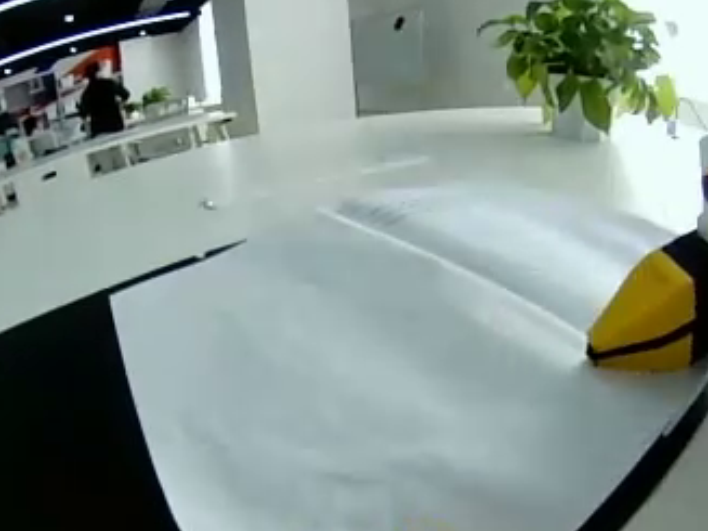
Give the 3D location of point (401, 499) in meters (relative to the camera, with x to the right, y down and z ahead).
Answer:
(0.015, 0.070, 0.125)

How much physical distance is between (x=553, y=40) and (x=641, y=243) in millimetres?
641

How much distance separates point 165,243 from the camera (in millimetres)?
381

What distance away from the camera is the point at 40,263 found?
1.305 feet

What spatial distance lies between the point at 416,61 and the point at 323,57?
0.736 metres

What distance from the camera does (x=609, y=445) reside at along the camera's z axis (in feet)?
0.429

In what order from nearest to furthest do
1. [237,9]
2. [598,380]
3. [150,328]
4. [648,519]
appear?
[648,519], [598,380], [150,328], [237,9]

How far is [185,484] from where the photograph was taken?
137mm

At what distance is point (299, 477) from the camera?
137mm

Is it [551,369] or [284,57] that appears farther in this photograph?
[284,57]

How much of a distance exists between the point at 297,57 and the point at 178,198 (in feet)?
8.317

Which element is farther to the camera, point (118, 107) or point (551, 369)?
point (118, 107)

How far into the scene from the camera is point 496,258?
0.856 feet

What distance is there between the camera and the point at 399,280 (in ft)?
0.828

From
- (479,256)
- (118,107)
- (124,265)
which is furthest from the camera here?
(118,107)

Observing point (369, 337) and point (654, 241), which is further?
point (654, 241)

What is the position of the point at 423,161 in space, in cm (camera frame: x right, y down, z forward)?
(9.1, -14.0, 59.5)

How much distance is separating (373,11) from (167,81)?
3.922m

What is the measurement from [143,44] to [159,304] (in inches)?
278.19

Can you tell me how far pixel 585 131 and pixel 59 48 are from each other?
7.127 metres

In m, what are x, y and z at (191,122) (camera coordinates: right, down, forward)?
(-0.881, -0.813, 2.328)

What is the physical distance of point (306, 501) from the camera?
128 millimetres

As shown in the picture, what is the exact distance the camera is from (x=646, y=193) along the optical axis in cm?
44.6
